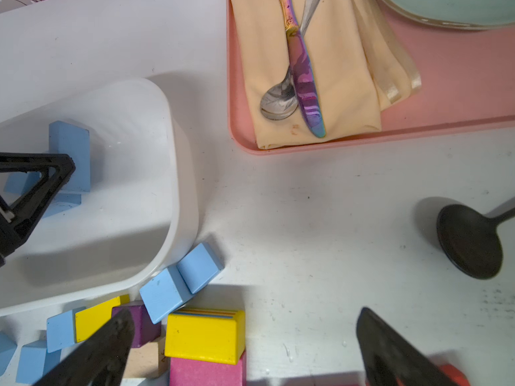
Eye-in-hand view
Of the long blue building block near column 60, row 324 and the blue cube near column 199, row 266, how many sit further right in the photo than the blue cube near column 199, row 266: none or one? none
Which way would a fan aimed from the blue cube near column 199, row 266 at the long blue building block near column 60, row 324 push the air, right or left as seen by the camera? left
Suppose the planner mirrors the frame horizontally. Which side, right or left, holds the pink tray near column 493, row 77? left
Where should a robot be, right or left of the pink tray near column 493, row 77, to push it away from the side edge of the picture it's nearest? right
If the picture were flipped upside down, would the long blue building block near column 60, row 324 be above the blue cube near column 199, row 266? yes
